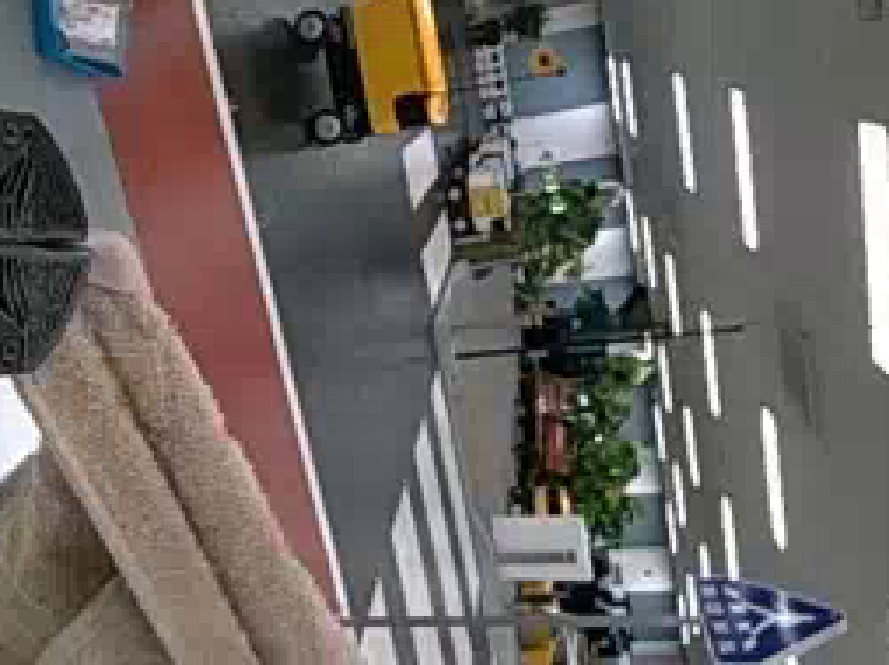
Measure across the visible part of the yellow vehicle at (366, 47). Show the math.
Actual span ≈ 67.6 cm
Opposite edges: (358, 3), (382, 130)
Span in the image = √((382 − 358)² + (130 − 3)²) = 129 px
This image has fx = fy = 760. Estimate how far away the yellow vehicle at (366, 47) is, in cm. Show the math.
Distance = focal length × actual span ÷ span in the image = 760 × 67.6 ÷ 129 = 398.3 cm
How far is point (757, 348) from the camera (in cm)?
639.3
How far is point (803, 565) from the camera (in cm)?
587.1
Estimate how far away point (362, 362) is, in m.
4.496
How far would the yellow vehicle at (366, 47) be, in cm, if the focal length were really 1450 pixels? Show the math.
Distance = focal length × actual span ÷ span in the image = 1450 × 67.6 ÷ 129 = 759.8 cm
